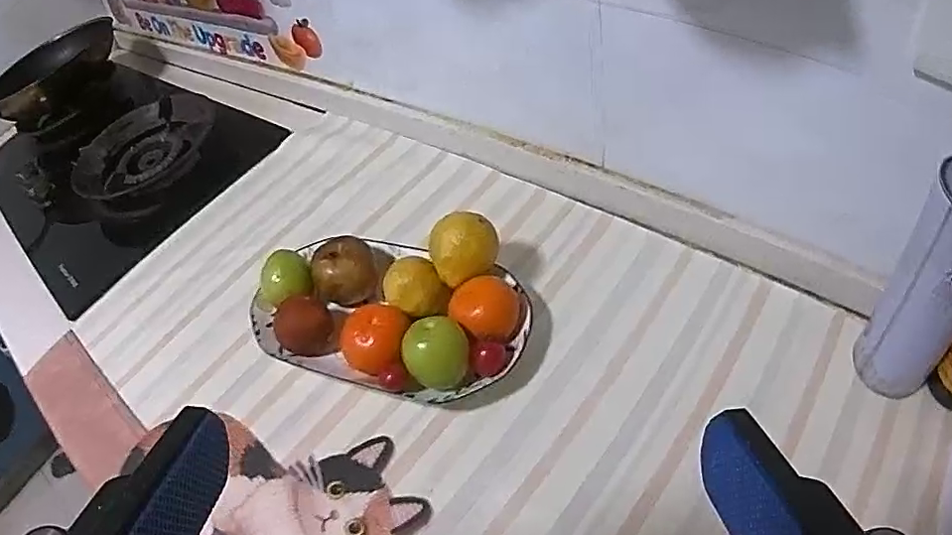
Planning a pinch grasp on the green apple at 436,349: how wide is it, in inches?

2.1

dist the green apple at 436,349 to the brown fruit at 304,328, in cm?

12.9

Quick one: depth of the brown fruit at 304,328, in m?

0.527

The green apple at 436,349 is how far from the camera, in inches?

18.9

